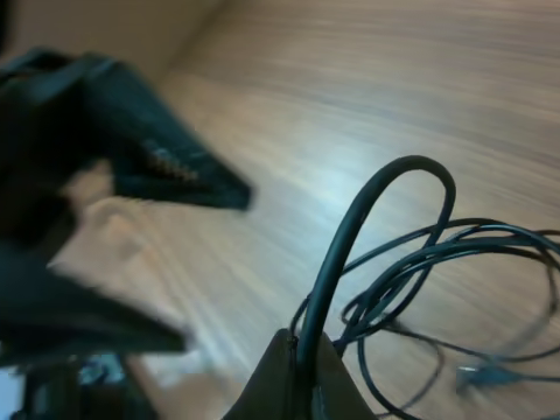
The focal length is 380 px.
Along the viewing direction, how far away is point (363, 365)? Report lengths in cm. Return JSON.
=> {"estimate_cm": 39.3}
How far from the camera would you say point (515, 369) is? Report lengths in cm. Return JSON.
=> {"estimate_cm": 32.4}
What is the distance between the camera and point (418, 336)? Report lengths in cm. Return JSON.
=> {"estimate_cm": 37.7}
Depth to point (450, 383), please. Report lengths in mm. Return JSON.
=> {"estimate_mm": 345}
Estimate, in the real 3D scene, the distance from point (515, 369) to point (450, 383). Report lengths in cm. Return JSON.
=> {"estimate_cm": 5.8}
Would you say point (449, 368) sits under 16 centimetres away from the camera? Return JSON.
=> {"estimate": false}
